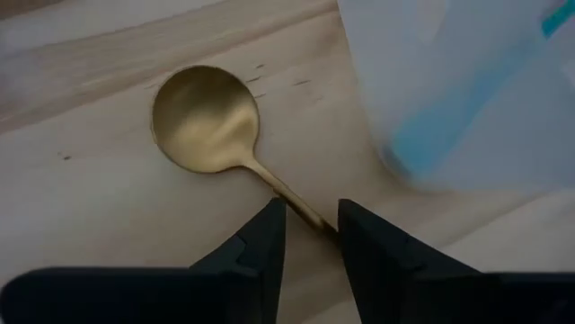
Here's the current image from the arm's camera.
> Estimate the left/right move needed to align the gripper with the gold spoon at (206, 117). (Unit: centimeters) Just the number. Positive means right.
-4.0
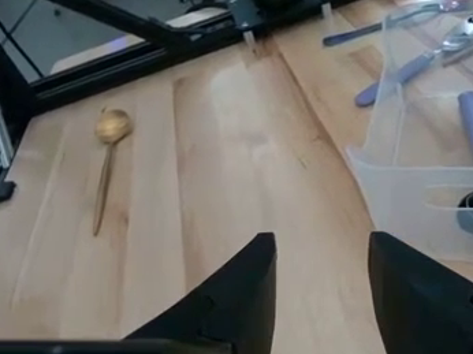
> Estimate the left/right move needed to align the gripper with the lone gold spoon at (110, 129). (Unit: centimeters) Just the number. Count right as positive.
-19.9
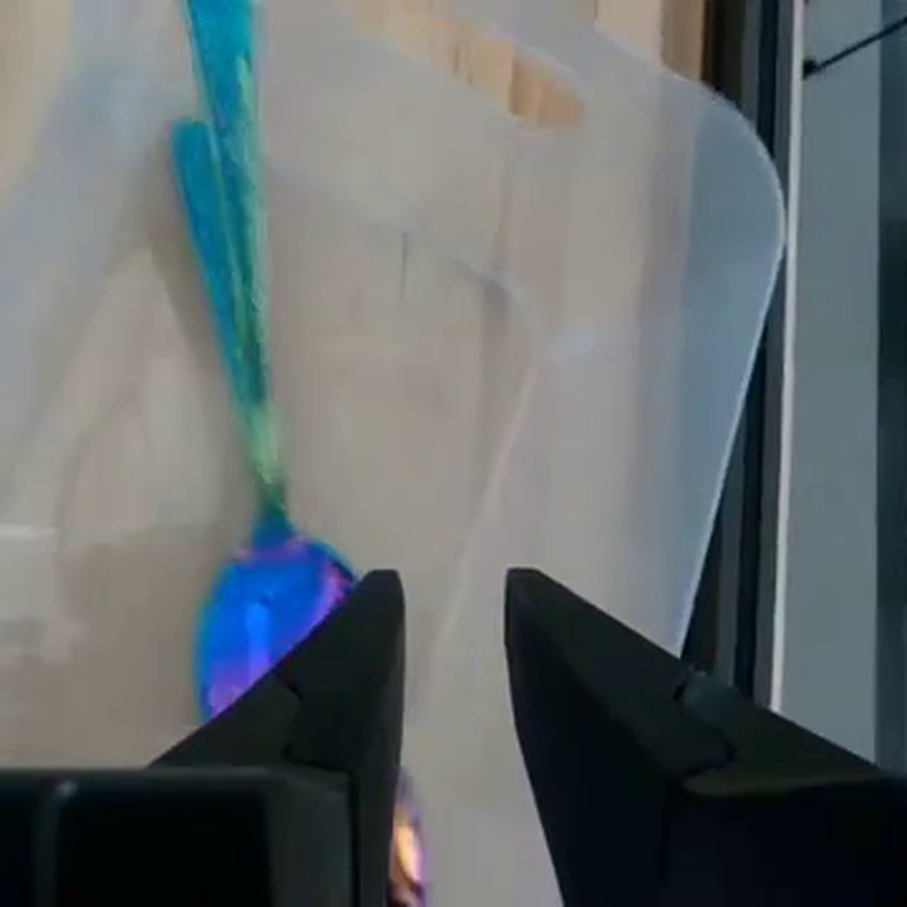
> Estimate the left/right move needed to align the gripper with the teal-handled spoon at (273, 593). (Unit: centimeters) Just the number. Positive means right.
-3.6
